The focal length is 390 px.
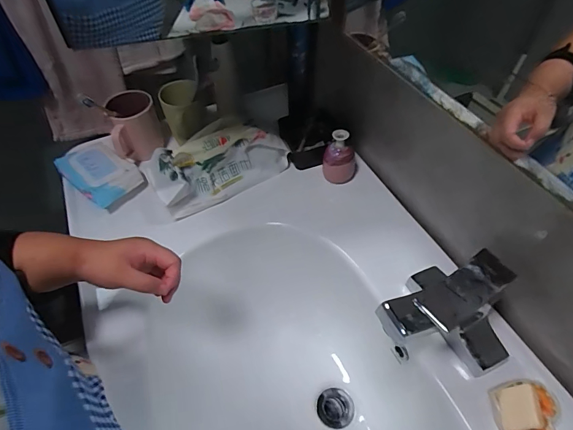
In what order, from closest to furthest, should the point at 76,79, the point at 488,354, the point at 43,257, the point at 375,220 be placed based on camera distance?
the point at 43,257, the point at 488,354, the point at 375,220, the point at 76,79

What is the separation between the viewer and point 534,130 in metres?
0.566

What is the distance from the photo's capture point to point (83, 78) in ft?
2.307

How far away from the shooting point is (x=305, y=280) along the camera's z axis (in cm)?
65.8

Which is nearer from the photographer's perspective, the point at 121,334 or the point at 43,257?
the point at 43,257

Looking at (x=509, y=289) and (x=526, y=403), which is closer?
(x=526, y=403)

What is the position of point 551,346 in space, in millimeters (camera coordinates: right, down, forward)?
(321, 159, 473)

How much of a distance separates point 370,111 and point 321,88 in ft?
0.327

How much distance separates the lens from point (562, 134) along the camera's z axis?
2.256ft

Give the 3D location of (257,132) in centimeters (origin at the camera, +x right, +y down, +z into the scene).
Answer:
(-4.9, -13.7, 64.6)

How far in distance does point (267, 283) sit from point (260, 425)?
0.715 ft

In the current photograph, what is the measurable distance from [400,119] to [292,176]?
0.207 meters

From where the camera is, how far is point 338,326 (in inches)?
25.92

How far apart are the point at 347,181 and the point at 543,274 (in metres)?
0.320

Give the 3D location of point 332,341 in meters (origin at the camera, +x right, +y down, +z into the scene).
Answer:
(0.078, 0.216, 0.657)

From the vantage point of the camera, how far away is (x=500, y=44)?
69.84 inches

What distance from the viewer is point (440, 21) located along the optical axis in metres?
1.494

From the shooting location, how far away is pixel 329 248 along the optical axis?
644mm

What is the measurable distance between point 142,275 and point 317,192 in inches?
13.85

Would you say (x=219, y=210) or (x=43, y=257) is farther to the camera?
(x=219, y=210)

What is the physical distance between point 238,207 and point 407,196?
0.950ft

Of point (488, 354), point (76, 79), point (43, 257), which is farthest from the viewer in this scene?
point (76, 79)

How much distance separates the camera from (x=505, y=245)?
0.499 meters
